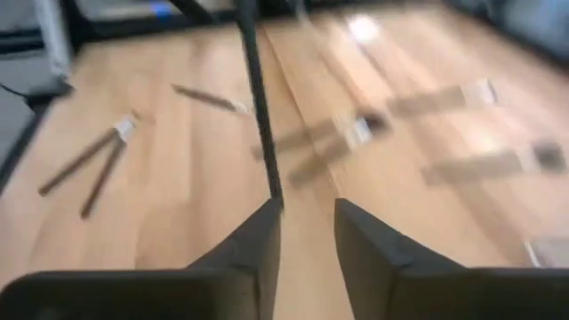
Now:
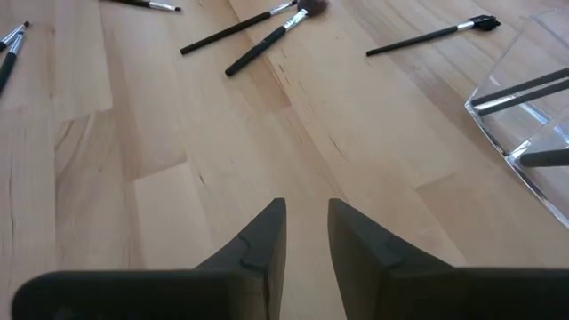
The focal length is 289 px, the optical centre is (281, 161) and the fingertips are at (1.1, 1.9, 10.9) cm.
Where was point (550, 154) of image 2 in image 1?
out of view
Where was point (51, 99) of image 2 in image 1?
[145, 185]
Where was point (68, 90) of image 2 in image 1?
[157, 179]
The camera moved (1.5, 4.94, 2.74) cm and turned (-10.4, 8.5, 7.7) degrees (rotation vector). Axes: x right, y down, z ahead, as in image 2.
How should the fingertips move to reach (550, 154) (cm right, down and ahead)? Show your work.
In image 1: out of view, so can't triangulate
Depth by eye ≈ 17.9 cm
Right of the camera ≈ 16.9 cm
Down from the camera ≈ -0.5 cm
Offset = (right, down, depth) − fingertips = (16.9, -0.5, 17.9) − (1.1, 1.9, 10.9) = (15.8, -2.4, 7.0) cm
Between the fingers? no
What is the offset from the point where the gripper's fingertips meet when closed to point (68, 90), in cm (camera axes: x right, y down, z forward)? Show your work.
In image 1: (157, 179)
Lens distortion: small
Without the rotation = (157, 179) rotated by (10.4, -8.5, -7.7) degrees = (103, 147)
Disparity in y = 147 − 90 = 57 px
Pixels from centre = 147 − 161 = -14 px
Depth = (focal length × move down − pixels from centre × move ahead) / disparity = (289 × 4.94 − (-14) × 2.74) / 57 = (1427.66 − (-38.36)) / 57 = 1466.02 / 57 = 25.7 cm
Right of the camera ≈ -19.2 cm
Down from the camera ≈ -6.5 cm
Offset = (right, down, depth) − fingertips = (-19.2, -6.5, 25.7) − (1.1, 1.9, 10.9) = (-20.3, -8.4, 14.8) cm
Between the fingers? no
